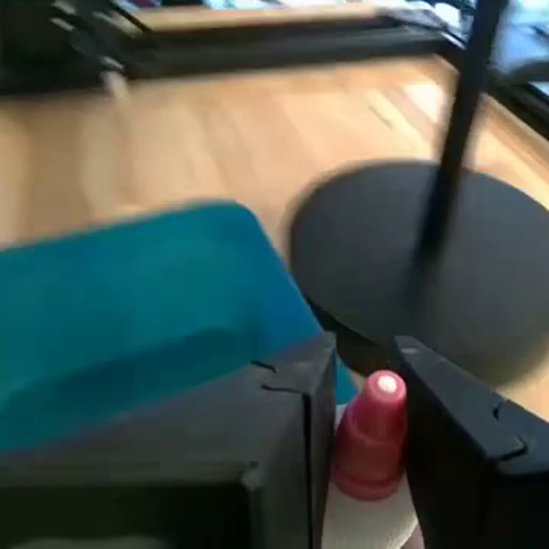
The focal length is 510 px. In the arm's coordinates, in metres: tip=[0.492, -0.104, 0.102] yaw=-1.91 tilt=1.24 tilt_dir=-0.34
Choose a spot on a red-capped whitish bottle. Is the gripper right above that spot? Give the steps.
Red-capped whitish bottle: at (372, 441)
Where the gripper would land: below the picture
Gap right in the picture ≈ -0.001 m
Gap up in the picture ≈ -0.026 m (measured parallel to the ground, though from here the point appears above the landing spot)
Picture right, in the arm's axes = (cos(yaw), sin(yaw)) = (cos(-1.91), sin(-1.91)) = (-0.333, -0.943)
Picture up, in the arm's axes = (-sin(yaw), cos(yaw)) = (0.943, -0.333)
Move = gap right * picture right + gap up * picture up = -0.001 * (-0.333, -0.943) + (-0.026) * (0.943, -0.333) = (-0.024, 0.010) m
Goal = tip + move = (0.492, -0.104) + (-0.024, 0.010) = (0.468, -0.094) m
Distance to move = sqrt((-0.024)^2 + 0.010^2) = 0.026 m
Lined up (within 0.02 m)? 0.026 >= 0.02, so no
